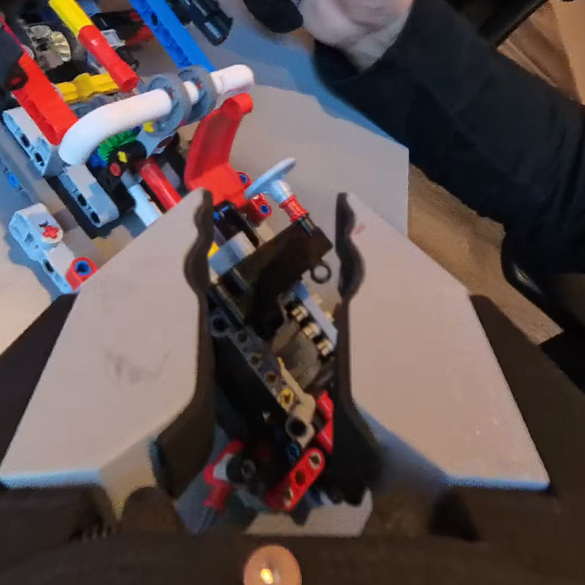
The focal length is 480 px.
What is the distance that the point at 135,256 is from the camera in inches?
4.02

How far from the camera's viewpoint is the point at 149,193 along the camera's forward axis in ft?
0.536

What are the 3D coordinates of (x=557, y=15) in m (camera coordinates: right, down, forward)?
(2.278, -2.416, 3.980)

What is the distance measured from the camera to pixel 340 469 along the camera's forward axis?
17.1 centimetres

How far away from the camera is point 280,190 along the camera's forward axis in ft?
0.559

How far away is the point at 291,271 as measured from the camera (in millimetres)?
160

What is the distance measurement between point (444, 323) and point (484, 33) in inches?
43.30

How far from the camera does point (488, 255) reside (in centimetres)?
175.5

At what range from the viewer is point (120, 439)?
6.9 centimetres

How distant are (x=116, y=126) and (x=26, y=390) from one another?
7.8 cm

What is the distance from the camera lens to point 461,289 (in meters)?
0.097

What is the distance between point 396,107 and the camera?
1.036 ft

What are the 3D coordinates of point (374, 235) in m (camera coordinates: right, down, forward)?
(0.018, -0.014, 0.110)

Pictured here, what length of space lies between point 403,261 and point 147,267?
0.054 m

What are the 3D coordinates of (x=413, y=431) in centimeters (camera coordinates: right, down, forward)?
(1.7, 1.9, 7.2)
